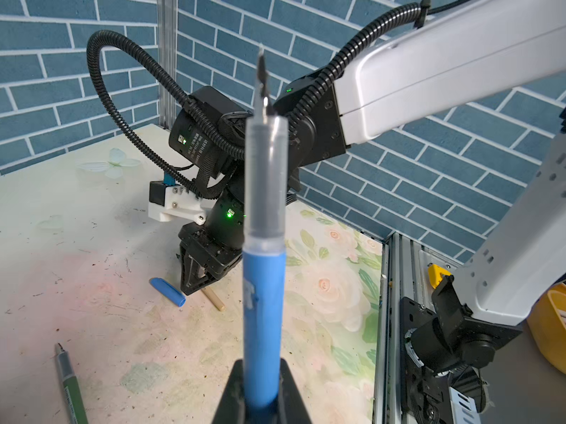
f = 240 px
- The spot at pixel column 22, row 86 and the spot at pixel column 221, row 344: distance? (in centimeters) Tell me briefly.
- Around 50.2 cm, point to point.
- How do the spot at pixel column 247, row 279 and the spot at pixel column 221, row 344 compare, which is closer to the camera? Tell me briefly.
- The spot at pixel column 247, row 279.
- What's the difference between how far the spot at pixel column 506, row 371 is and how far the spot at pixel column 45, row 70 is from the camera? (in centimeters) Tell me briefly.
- Something like 5.8 cm.
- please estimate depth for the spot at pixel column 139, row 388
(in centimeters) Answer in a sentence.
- The spot at pixel column 139, row 388 sits about 24.1 cm away.
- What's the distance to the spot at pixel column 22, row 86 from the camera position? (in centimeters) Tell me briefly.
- 36.0 cm or so.
